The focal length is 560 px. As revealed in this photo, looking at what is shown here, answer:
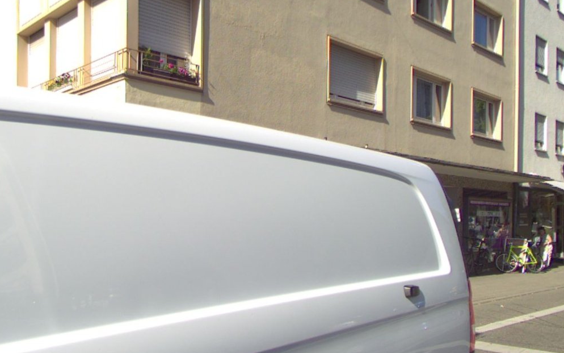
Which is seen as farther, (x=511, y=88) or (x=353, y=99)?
(x=511, y=88)

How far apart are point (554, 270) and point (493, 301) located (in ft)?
29.0

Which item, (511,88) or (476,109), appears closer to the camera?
(476,109)

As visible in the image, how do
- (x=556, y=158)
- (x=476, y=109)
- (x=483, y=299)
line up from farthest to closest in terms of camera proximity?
1. (x=556, y=158)
2. (x=476, y=109)
3. (x=483, y=299)

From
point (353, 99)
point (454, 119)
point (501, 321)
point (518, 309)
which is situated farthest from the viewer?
point (454, 119)

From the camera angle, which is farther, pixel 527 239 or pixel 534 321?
pixel 527 239

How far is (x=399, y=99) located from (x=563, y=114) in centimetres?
1241

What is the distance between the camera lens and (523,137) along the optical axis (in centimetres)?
2161

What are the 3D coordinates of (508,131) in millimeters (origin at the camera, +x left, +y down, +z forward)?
(-7401, -1379, 20677)

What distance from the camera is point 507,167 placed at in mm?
20667

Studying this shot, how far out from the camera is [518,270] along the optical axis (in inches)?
756

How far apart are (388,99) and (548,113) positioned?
11507 mm

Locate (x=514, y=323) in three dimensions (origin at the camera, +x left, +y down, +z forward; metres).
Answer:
(-3.48, 2.19, 9.21)

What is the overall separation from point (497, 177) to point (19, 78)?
20202 millimetres

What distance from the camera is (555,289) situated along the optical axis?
14.7 metres

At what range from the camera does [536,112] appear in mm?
22717

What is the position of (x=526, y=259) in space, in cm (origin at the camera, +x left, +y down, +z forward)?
(-771, 262, 1960)

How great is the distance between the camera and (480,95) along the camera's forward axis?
20.2 metres

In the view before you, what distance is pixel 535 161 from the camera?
22.6 meters

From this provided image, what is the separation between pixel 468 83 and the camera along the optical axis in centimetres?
1856

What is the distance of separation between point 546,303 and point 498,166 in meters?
5.81

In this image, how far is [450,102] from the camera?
58.4 ft

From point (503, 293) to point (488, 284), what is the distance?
1328 millimetres
